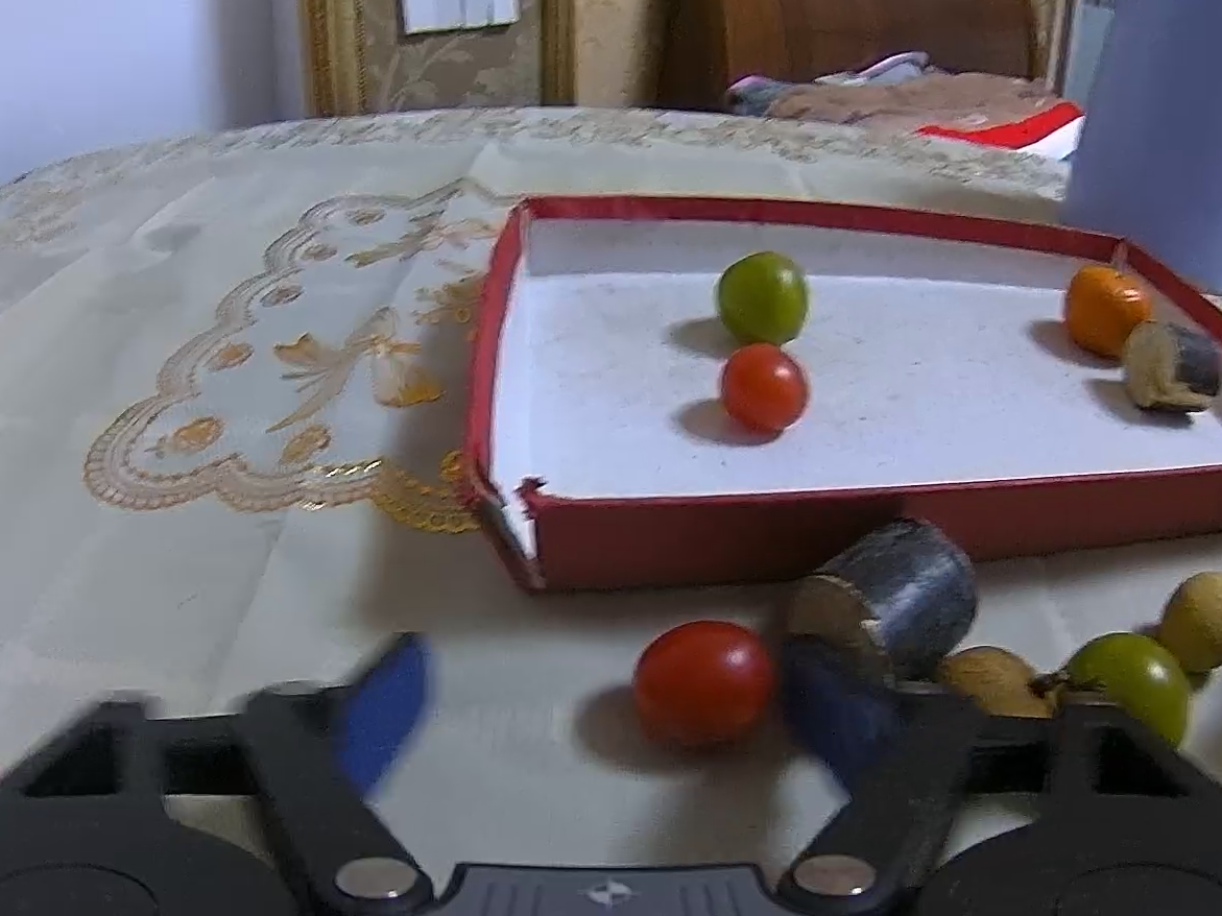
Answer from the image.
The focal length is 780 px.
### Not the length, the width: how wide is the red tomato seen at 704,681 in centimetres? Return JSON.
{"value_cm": 2.6}

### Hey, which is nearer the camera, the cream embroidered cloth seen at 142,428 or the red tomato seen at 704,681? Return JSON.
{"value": "red tomato"}

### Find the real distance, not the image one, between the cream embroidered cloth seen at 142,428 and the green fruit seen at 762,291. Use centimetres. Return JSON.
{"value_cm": 22.1}

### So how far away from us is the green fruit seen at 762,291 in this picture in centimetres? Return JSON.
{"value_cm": 26.6}

